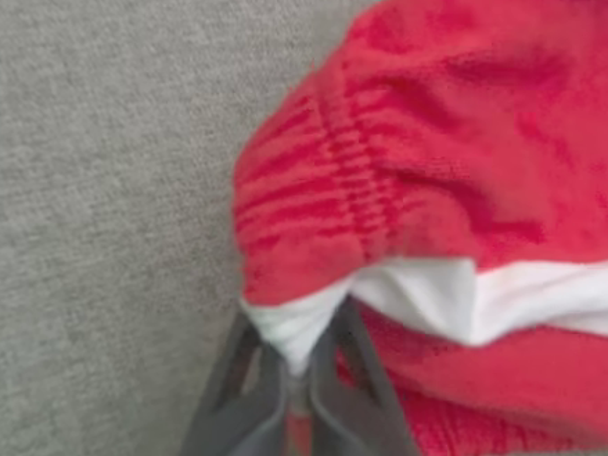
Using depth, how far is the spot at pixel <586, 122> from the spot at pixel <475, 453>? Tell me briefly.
Somewhere around 74 millimeters.
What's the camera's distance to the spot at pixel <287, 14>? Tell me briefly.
174 millimeters, roughly.
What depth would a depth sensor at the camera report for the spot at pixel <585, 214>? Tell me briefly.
I'd say 132 millimeters.
